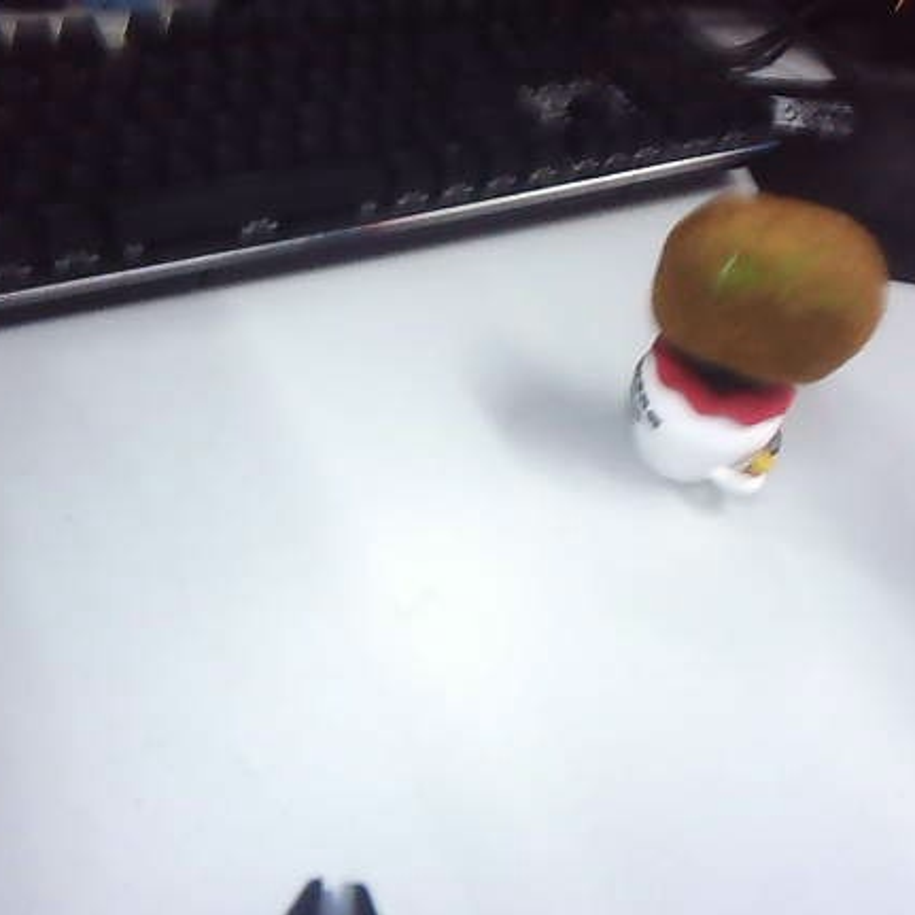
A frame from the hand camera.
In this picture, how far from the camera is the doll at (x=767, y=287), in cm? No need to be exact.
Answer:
~29 cm.
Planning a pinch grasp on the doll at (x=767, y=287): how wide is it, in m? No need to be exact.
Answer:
~0.06 m.
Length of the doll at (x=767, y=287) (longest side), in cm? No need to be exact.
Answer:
~10 cm.
